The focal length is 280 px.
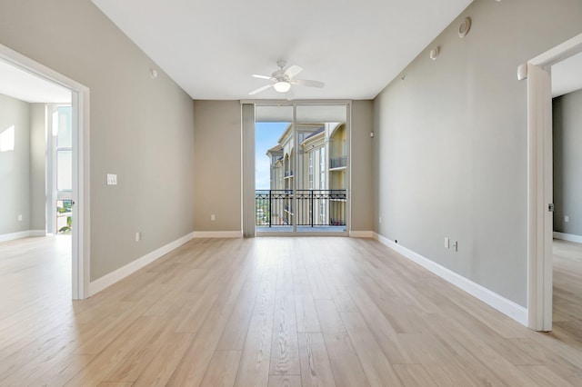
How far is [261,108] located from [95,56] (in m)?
3.75

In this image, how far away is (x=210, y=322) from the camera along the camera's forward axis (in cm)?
223

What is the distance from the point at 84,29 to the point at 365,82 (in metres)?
4.17

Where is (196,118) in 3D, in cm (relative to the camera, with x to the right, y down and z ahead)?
(-208, -166, 616)

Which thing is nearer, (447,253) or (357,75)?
(447,253)

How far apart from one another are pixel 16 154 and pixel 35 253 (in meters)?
2.92

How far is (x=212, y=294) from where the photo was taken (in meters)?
2.84

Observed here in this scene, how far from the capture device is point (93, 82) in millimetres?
2928

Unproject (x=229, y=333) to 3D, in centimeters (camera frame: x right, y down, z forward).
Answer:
(-46, 104, 207)

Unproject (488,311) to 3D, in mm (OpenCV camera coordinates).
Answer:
(1747, 1040, 2459)

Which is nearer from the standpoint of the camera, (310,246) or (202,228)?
(310,246)

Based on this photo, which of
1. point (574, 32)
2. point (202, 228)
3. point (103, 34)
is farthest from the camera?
point (202, 228)

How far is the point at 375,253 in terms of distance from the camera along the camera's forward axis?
4.71 metres

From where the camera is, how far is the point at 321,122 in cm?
681

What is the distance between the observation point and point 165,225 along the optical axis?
15.5ft

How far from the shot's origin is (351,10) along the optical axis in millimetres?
2990

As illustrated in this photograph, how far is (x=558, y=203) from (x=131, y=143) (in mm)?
8167

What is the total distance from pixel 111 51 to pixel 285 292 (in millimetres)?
3365

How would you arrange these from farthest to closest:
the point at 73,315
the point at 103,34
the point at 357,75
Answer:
the point at 357,75, the point at 103,34, the point at 73,315

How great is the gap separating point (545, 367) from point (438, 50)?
338 centimetres

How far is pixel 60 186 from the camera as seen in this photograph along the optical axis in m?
6.64

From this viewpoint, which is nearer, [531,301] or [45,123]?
[531,301]

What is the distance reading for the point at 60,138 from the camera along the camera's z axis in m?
6.66
